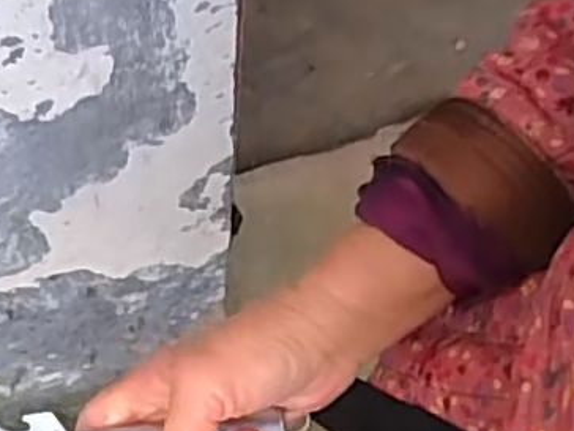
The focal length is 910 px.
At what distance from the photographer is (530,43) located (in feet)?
1.36

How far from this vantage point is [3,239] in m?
0.65

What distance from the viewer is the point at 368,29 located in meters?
1.46

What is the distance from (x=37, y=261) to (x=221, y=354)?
0.36 m

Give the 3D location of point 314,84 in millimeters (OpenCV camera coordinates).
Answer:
(39, -204, 1414)

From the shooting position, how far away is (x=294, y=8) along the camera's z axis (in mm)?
1449

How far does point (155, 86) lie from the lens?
0.56 m

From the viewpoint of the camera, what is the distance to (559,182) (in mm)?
407

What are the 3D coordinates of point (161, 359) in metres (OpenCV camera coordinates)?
(-0.057, 0.064, 0.411)

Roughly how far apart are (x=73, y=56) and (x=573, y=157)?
0.27 metres

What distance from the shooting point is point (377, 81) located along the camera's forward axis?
1.42 meters

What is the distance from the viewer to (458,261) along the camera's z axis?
16.17 inches

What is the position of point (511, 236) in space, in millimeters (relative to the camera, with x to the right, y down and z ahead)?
(95, 8, 409)

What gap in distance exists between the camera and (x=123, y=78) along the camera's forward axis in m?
0.54
